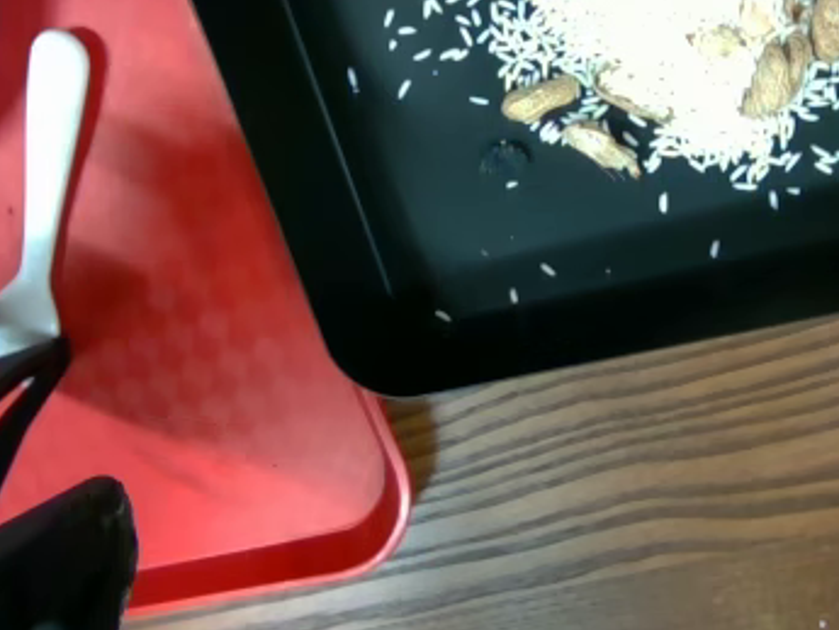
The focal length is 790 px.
The forward distance from the fingertips along the approach axis to the red tray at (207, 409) is 192 millimeters.
Measured at the fingertips, my distance to the white plastic utensil at (23, 312) is 302 millimeters.
To bring the tool in line with the red tray, nudge it left.
